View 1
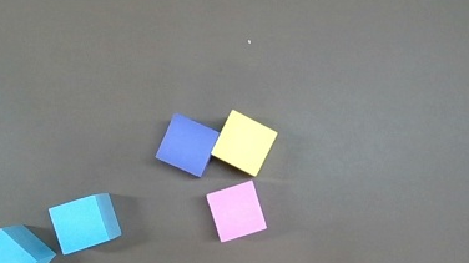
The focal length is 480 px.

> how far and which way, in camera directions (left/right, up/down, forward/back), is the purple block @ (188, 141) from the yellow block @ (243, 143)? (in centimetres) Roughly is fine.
7 left; 0 up; 0 back
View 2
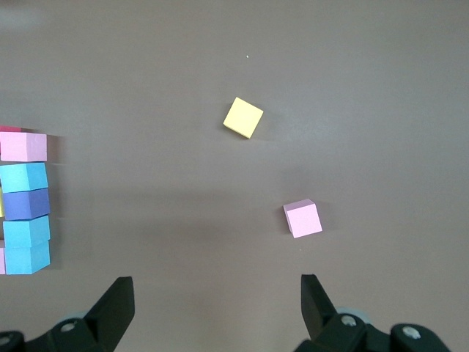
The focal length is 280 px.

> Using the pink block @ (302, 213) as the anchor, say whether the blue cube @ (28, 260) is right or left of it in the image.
left
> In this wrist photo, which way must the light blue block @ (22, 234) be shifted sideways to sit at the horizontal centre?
right
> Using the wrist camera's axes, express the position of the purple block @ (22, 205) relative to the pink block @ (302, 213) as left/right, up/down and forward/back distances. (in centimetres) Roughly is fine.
60 left; 1 up; 3 forward
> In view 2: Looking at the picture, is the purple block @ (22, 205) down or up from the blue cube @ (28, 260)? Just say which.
up
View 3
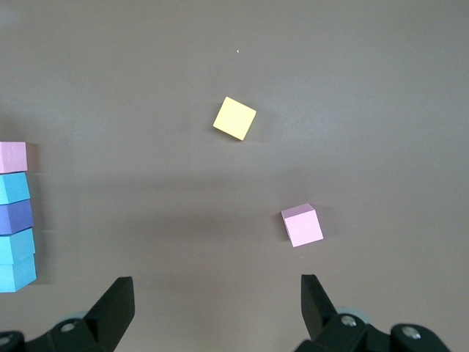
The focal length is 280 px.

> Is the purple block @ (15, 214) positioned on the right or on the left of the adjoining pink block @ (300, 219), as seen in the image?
left
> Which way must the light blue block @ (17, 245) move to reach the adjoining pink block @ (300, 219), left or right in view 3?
right
